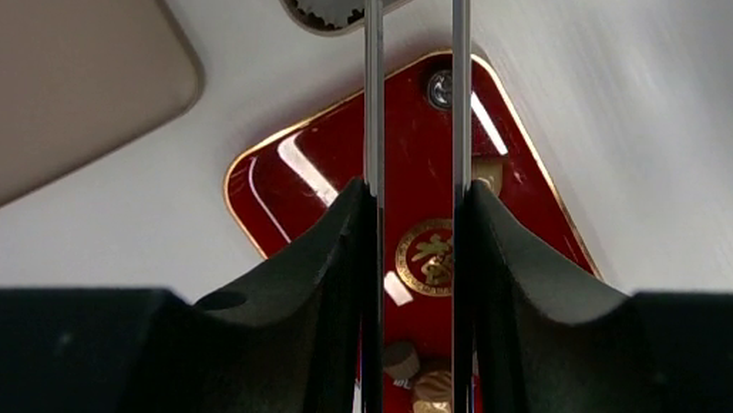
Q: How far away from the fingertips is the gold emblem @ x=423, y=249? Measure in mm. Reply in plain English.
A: The straight-line distance between the gripper tips and the gold emblem @ x=423, y=249 is 204 mm.
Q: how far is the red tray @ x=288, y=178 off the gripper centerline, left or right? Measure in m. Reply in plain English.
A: Measured left/right from the fingertips, the red tray @ x=288, y=178 sits 0.079 m to the left.
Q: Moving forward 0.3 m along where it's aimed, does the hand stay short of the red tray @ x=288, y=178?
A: No
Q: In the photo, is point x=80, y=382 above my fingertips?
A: No.
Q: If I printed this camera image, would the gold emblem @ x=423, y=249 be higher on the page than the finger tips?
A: No.
